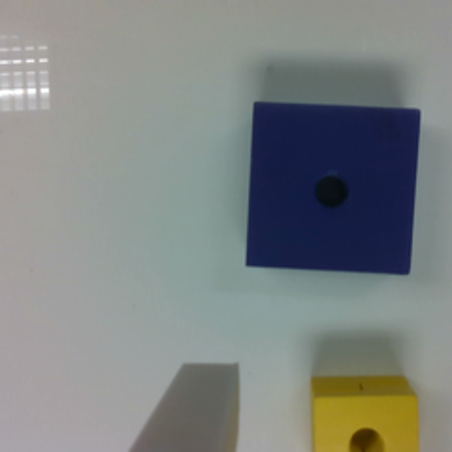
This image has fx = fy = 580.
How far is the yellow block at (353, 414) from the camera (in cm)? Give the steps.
Actual size ≈ 5.0 cm
Edge pixels: (313, 414), (417, 414)
Size in the image = 417 − 313 = 104 px
Distance = focal length × actual size ÷ size in the image = 580 × 5.0 ÷ 104 = 27.9 cm
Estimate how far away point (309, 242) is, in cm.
27.8
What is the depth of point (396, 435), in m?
0.281
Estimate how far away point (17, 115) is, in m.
0.305
